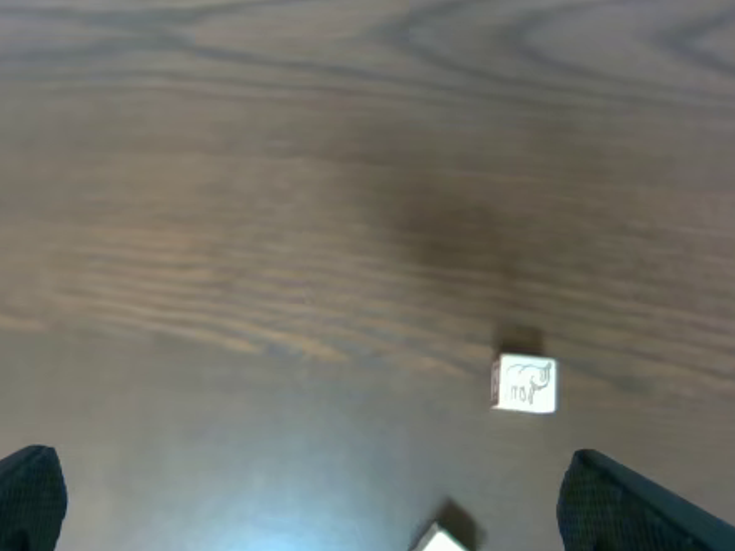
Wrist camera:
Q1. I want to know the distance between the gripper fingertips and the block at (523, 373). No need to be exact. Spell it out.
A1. twenty-five centimetres

